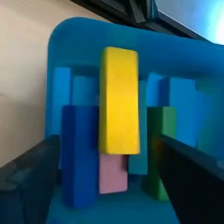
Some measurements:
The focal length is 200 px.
The blue tray at (73, 43) — how far ahead of the fingertips along the approach axis (meters)? Just the number. 0.035
What horizontal-and-vertical displacement aligns the gripper with the blue tray at (73, 43) (meters)? Just the number. Count right and down as positive. [-0.018, -0.052]
From the wrist camera, does the yellow bar at (119, 99) show up left or right of the gripper? right
